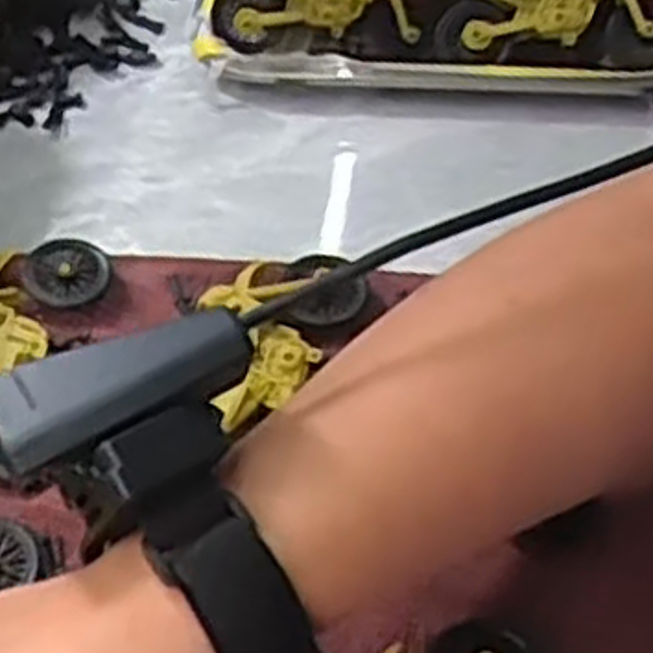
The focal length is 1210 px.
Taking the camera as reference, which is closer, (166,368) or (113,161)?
(166,368)

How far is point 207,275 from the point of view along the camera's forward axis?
1.776ft

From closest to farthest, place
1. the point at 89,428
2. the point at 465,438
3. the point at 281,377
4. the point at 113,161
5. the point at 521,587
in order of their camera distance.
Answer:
the point at 89,428 < the point at 465,438 < the point at 521,587 < the point at 281,377 < the point at 113,161

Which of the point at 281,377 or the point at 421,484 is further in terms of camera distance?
the point at 281,377

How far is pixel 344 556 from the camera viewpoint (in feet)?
1.036

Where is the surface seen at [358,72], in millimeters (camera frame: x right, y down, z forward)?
(16, -127, 601)

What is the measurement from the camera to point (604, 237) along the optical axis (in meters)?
0.362

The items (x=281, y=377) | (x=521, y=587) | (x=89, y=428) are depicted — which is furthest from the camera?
(x=281, y=377)

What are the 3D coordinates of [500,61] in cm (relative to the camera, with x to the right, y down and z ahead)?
(8.7, -13.2, 60.3)

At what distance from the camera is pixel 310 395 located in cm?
34.5

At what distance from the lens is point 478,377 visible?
1.100ft

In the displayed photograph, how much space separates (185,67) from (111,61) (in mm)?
40

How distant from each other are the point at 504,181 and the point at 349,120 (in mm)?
82

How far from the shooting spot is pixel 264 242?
1.815 feet

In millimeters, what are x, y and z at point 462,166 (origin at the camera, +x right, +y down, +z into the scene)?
(66, -78, 592)

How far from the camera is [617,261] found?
0.354m

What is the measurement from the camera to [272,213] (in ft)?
1.846

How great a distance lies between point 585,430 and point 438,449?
51 mm

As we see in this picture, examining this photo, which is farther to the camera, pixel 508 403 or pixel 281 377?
pixel 281 377

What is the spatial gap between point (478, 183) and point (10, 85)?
0.247m

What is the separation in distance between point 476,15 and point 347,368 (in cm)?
31.0

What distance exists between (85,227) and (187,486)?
11.06 inches

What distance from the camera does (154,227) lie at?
0.558m
